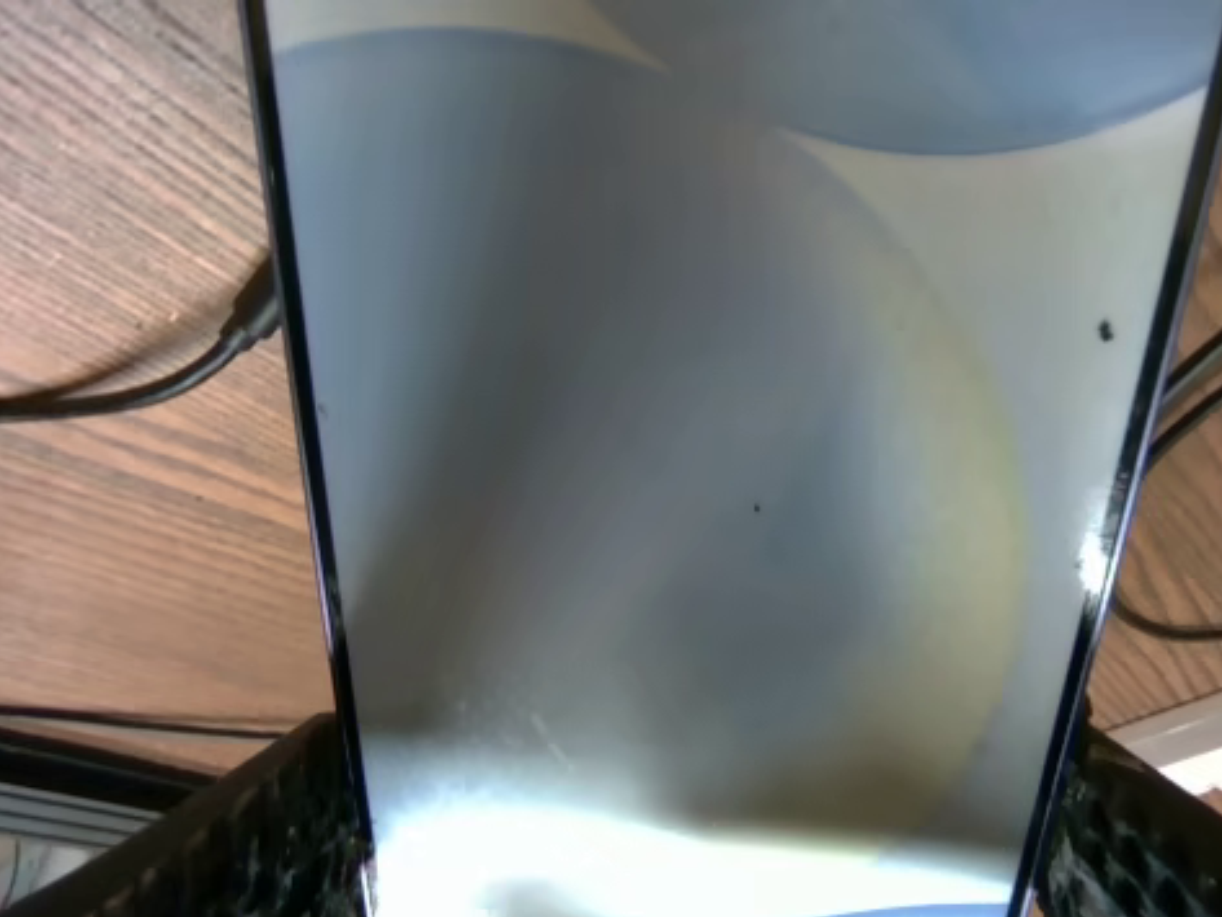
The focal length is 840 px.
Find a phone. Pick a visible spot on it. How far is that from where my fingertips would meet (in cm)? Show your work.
Where the fingertips would meet: pixel (707, 763), depth ≈ 9.5 cm
Phone: pixel (740, 257), depth ≈ 7.0 cm
Ahead = object depth − fingertip depth = 7.0 − 9.5 = -2.5 cm
Right of the fingertips ≈ 0.3 cm
Down from the fingertips ≈ -5.1 cm
Straight-line distance = √(ahead² + right² + down²) = √((-2.5)² + 0.3² + (-5.1)²) = 5.7 cm
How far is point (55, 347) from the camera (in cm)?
18.0
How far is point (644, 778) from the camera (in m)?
0.089
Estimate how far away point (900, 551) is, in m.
0.080
